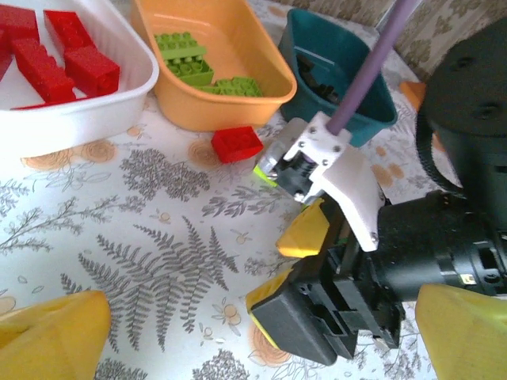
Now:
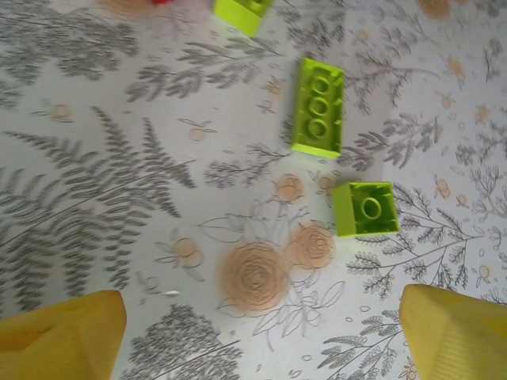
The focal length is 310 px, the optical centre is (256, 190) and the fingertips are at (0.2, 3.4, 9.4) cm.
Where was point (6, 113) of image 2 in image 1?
[135, 214]
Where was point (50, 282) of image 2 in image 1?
[147, 320]
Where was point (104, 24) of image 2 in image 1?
[192, 171]
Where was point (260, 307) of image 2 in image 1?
[276, 360]
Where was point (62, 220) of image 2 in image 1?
[159, 282]
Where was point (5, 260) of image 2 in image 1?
[124, 302]
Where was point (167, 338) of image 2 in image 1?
[215, 373]
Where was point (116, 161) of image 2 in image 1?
[192, 249]
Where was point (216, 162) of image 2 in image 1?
[251, 258]
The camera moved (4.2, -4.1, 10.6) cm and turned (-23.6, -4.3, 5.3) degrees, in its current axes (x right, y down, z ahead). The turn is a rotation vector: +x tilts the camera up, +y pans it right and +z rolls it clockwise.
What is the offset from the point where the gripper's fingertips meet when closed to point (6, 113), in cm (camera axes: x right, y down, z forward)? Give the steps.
Match in image 1: (135, 214)
Lens distortion: small
Without the rotation = (135, 214) rotated by (23.6, 4.3, -5.3) degrees = (153, 94)
Disparity in x = 153 - 6 = 147 px
Pixels from centre = 153 - 256 = -103 px
Depth = (focal length * move right - pixels from centre * move ahead) / disparity = (310 * 4.2 - (-103) * 10.6) / 147 = (1302 - (-1091.8)) / 147 = 2393.8 / 147 = 16.3 cm
Right of the camera: about -13.3 cm
Down from the camera: about -4.1 cm
From the fingertips = (right, down, depth) - fingertips = (-13.3, -4.1, 16.3) - (0.2, 3.4, 9.4) = (-13.5, -7.5, 6.9) cm
Would the fingertips close on that exact spot? no
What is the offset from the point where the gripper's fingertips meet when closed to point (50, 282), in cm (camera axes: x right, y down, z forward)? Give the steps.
Match in image 1: (147, 320)
Lens distortion: small
Without the rotation = (147, 320) rotated by (23.6, 4.3, -5.3) degrees = (186, 192)
Disparity in x = 186 - 50 = 136 px
Pixels from centre = 186 - 256 = -70 px
Depth = (focal length * move right - pixels from centre * move ahead) / disparity = (310 * 4.2 - (-70) * 10.6) / 136 = (1302 - (-742)) / 136 = 2044 / 136 = 15.0 cm
Right of the camera = (x - centre x) * depth / focal length = (50 - 256) * 15.0 / 310 = -10.0 cm
Down from the camera = (y - centre y) * depth / focal length = (282 - 190) * 15.0 / 310 = 4.5 cm
From the fingertips = (right, down, depth) - fingertips = (-10.0, 4.5, 15.0) - (0.2, 3.4, 9.4) = (-10.2, 1.1, 5.6) cm
Would the fingertips close on that exact spot? no
